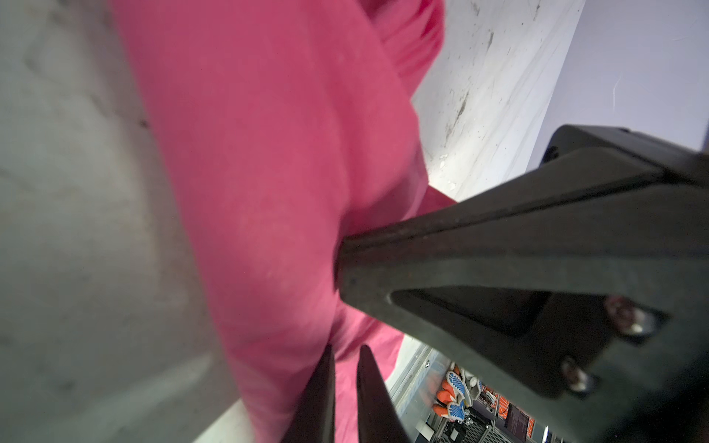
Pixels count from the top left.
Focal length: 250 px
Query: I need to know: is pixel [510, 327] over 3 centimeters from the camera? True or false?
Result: True
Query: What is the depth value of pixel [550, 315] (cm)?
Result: ~7 centimeters
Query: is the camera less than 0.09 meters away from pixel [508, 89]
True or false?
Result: False
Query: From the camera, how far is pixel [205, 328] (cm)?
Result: ~7 centimeters
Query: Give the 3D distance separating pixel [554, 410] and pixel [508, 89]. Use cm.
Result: ~21 centimeters
